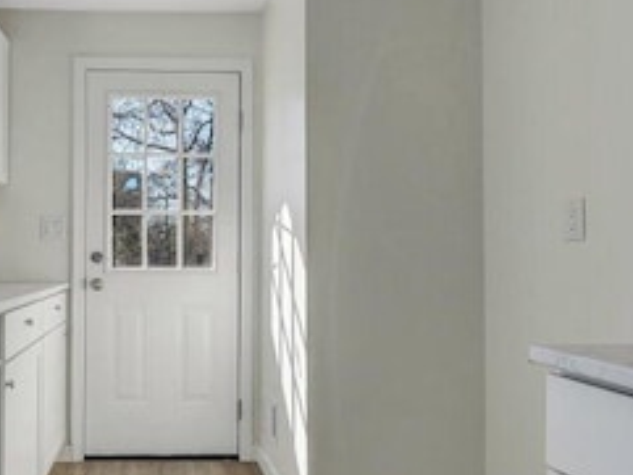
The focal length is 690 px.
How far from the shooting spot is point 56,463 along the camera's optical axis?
321cm

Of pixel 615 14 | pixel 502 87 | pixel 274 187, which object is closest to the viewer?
pixel 615 14

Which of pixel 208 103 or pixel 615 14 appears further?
pixel 208 103

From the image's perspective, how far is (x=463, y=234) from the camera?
267 centimetres

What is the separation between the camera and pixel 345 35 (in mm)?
2599

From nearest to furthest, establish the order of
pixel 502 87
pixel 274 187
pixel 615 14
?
pixel 615 14, pixel 502 87, pixel 274 187

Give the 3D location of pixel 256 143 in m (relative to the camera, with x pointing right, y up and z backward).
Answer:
(-0.34, 0.48, -3.57)

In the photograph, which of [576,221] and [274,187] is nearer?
[576,221]

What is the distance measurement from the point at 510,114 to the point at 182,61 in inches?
68.2

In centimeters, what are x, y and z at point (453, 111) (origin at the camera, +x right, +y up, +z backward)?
(46, 45, -268)

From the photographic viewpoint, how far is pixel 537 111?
2.38 meters

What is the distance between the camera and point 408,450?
259cm

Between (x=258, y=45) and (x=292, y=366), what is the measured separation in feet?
5.68

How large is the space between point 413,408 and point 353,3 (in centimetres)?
148

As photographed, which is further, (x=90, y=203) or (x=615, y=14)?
(x=90, y=203)

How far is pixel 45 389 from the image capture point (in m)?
2.79

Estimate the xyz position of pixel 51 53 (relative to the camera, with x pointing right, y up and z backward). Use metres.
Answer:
(-1.38, 0.95, -3.39)

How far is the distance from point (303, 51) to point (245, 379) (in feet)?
5.61

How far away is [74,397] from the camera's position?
3310 millimetres

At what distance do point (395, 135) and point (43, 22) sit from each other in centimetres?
198

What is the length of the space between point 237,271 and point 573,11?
6.36ft

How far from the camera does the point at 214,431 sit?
3484 mm

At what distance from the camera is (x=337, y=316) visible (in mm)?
2552
